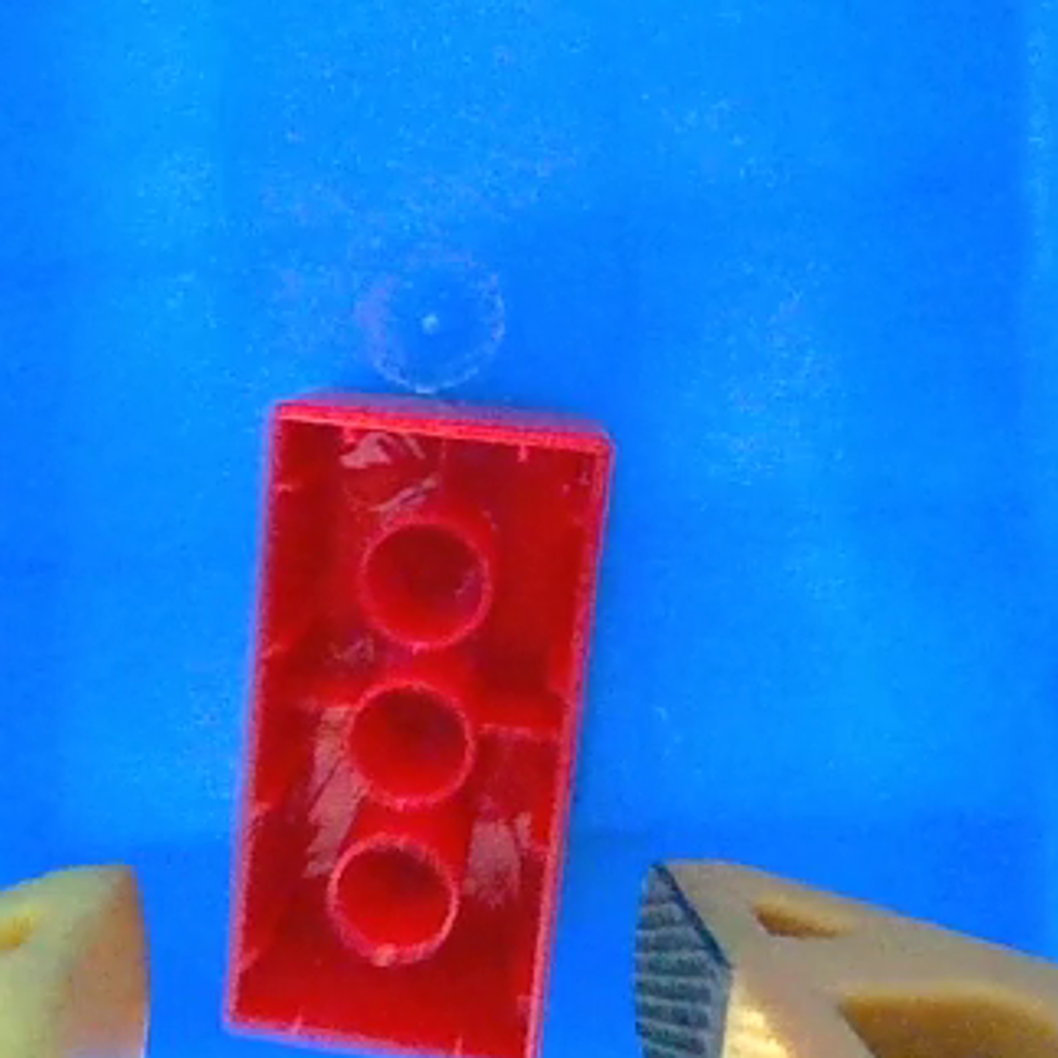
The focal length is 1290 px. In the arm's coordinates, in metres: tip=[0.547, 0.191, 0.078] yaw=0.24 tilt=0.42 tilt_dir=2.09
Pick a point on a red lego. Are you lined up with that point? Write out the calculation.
Red lego: pixel (434, 535)
Where the gripper would land: (432, 785)
Gap right in the picture: about 0.001 m
Gap up in the picture: about 0.025 m
Picture right, in the arm's axes = (cos(yaw), sin(yaw)) = (cos(0.24), sin(0.24)) = (0.971, 0.238)
Picture up, in the arm's axes = (-sin(yaw), cos(yaw)) = (-0.238, 0.971)
Move = gap right * picture right + gap up * picture up = 0.001 * (0.971, 0.238) + 0.025 * (-0.238, 0.971) = (-0.005, 0.025) m
Target = tip + move = (0.547, 0.191) + (-0.005, 0.025) = (0.542, 0.216) m
Distance to move = sqrt((-0.005)^2 + 0.025^2) = 0.025 m
Lined up (within 0.02 m)? 0.025 >= 0.02, so no
